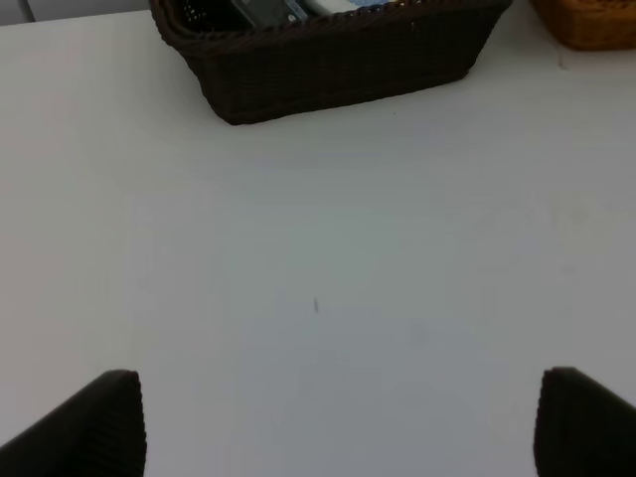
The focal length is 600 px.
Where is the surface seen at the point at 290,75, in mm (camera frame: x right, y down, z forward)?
(-27, -139, 502)

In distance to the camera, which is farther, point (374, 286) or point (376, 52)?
point (376, 52)

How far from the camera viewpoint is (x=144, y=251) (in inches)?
18.15

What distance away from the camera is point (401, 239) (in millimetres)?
471

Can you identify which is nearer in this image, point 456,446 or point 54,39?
point 456,446

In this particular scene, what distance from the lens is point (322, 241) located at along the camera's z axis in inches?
18.45

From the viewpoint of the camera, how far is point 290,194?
49.7cm

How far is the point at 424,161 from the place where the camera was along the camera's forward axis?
20.48 inches

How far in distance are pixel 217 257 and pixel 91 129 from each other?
184 millimetres

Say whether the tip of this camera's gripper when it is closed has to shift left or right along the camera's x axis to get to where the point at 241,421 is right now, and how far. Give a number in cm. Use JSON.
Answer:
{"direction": "left", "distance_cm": 5.5}

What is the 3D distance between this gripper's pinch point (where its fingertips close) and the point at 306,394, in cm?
28.0

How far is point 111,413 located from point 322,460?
0.935 feet

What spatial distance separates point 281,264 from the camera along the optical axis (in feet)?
1.50

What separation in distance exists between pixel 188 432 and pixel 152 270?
0.13 metres

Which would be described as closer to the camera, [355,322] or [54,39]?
[355,322]

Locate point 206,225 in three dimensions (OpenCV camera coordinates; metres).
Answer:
(-0.093, -0.014, 0.477)

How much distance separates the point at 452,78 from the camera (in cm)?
56.9

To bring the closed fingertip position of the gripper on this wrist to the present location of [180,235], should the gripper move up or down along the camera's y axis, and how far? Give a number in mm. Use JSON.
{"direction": "up", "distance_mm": 36}

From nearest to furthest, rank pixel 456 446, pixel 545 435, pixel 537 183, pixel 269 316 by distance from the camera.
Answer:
pixel 545 435 < pixel 456 446 < pixel 269 316 < pixel 537 183

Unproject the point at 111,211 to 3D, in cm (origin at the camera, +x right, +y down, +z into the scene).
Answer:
(-16.9, -2.5, 48.4)

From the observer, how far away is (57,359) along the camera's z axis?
0.41 meters

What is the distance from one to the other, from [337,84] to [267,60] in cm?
7.5

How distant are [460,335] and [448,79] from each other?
0.26m

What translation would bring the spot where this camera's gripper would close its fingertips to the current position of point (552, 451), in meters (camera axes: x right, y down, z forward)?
(0.039, 0.009, -0.009)

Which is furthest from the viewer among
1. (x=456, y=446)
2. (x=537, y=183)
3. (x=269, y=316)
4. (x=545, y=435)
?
(x=537, y=183)

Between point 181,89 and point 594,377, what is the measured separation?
424 millimetres

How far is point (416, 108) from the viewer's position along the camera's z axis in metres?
0.56
